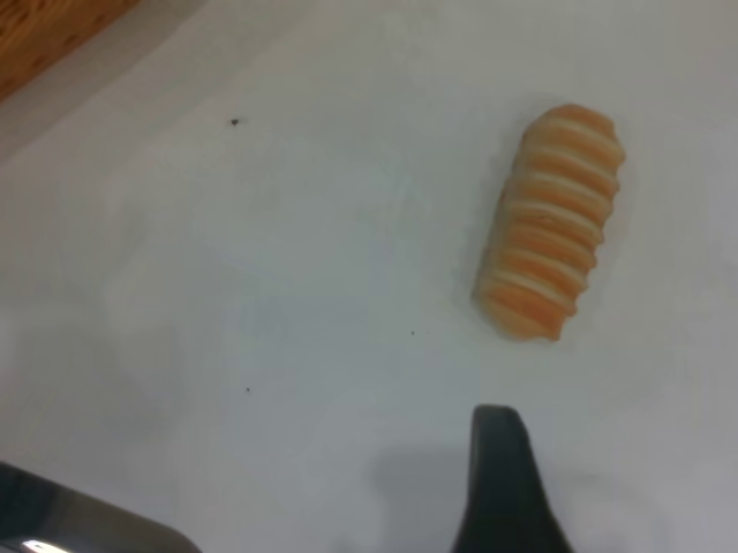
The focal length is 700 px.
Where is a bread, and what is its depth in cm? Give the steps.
Location: (551, 225)
Edges: (516, 337), (584, 107)
Apparent size = √((584 - 516)² + (337 - 107)²) = 240 px
Physical size ≈ 14.7 cm
Depth = focal length · physical size / apparent size = 700 · 14.7 / 240 = 42.9 cm
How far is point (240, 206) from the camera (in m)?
0.441
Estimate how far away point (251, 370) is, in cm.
41.6
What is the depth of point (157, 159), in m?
0.448
